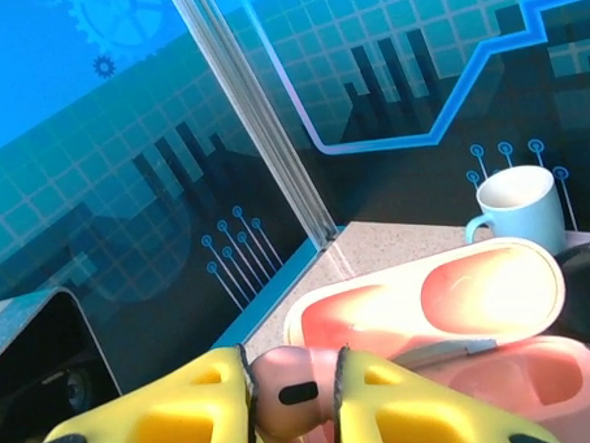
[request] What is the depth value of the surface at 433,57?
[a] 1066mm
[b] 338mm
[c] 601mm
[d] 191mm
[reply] c
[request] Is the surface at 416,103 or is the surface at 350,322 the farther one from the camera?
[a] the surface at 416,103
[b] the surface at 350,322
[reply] a
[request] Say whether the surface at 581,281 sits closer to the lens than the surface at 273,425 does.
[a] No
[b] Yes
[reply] a
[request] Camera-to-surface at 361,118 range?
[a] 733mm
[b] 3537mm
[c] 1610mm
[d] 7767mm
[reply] a
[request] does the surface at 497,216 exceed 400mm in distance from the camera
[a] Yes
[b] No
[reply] a
